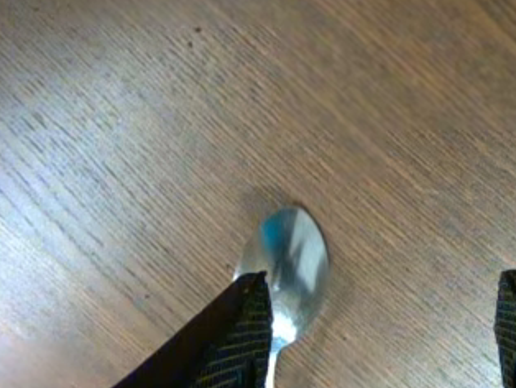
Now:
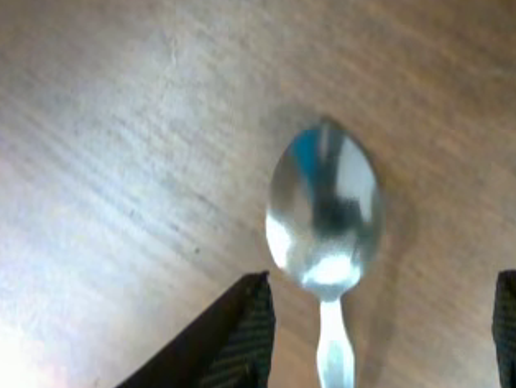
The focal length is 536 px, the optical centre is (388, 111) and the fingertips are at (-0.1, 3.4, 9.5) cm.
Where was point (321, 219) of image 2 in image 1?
[278, 282]
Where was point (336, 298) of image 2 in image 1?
[276, 350]
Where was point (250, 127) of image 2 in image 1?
[231, 198]
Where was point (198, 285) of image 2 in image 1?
[137, 330]
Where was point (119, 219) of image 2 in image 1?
[76, 258]
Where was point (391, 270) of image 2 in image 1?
[322, 333]
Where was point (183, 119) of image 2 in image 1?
[172, 181]
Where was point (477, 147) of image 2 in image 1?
[410, 243]
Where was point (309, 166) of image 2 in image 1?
[275, 237]
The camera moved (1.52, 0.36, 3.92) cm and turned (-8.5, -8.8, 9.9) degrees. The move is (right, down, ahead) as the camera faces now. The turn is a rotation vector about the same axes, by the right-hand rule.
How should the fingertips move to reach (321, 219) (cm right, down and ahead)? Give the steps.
Match in image 1: (278, 282)
Lens distortion: small
Corrected for the turn = (278, 282) rotated by (8.5, 8.8, -9.9) degrees = (387, 205)
Shift in x = 387 - 321 = 66 px
Pixels from centre = 387 - 388 = -1 px
Depth = (focal length * move right - pixels from centre * move ahead) / shift = (536 * 1.52 - (-1) * 3.92) / 66 = (814.72 - (-3.92)) / 66 = 818.64 / 66 = 12.4 cm
Right of the camera = (x - centre x) * depth / focal length = (321 - 388) * 12.4 / 536 = -1.6 cm
Down from the camera = (y - centre y) * depth / focal length = (219 - 111) * 12.4 / 536 = 2.5 cm
Offset = (right, down, depth) - fingertips = (-1.6, 2.5, 12.4) - (-0.1, 3.4, 9.5) = (-1.5, -0.9, 2.9) cm
If I closed now, would that point be between the fingertips? no
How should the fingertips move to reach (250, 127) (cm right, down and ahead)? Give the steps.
Match in image 1: (231, 198)
Lens distortion: small
Corrected for the turn = (231, 198) rotated by (8.5, 8.8, -9.9) degrees = (328, 134)
Shift in x = 328 - 250 = 78 px
Pixels from centre = 328 - 388 = -60 px
Depth = (focal length * move right - pixels from centre * move ahead) / shift = (536 * 1.52 - (-60) * 3.92) / 78 = (814.72 - (-235.2)) / 78 = 1049.92 / 78 = 13.5 cm
Right of the camera = (x - centre x) * depth / focal length = (250 - 388) * 13.5 / 536 = -3.5 cm
Down from the camera = (y - centre y) * depth / focal length = (127 - 111) * 13.5 / 536 = 0.4 cm
Offset = (right, down, depth) - fingertips = (-3.5, 0.4, 13.5) - (-0.1, 3.4, 9.5) = (-3.4, -3.0, 4.0) cm
If I closed now, would that point be between the fingertips? no
